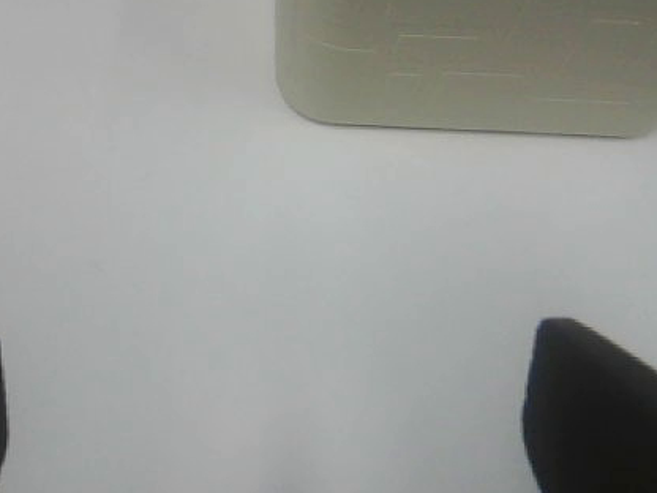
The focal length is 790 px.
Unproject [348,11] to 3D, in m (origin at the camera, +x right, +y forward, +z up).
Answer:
(0.009, 0.337, 0.101)

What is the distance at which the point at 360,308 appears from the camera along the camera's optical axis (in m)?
0.37

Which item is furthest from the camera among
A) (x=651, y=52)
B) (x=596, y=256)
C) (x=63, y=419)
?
(x=596, y=256)

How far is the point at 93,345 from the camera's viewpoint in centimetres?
34.6

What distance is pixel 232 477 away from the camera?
329mm

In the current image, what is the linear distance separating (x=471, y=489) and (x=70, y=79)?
283mm

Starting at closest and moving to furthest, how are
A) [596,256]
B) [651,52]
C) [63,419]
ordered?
[63,419]
[651,52]
[596,256]

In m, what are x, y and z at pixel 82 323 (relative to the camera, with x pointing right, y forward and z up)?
(-0.110, 0.350, -0.034)

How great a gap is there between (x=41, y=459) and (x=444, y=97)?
0.25 meters

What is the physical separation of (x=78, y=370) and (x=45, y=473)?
0.04m

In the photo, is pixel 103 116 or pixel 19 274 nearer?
pixel 19 274

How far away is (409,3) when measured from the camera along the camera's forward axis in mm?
332

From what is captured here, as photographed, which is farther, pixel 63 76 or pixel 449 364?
pixel 63 76

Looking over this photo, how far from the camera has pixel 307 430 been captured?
34.2cm

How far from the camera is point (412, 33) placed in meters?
0.35

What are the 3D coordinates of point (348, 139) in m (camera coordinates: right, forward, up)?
(0.011, 0.419, 0.057)

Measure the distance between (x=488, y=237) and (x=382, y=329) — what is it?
2.97 inches

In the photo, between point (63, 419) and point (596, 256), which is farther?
point (596, 256)

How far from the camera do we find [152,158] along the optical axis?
39.7 cm

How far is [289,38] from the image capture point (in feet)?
1.23

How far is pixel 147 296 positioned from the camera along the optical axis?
36.0 cm

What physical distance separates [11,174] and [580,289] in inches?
11.10
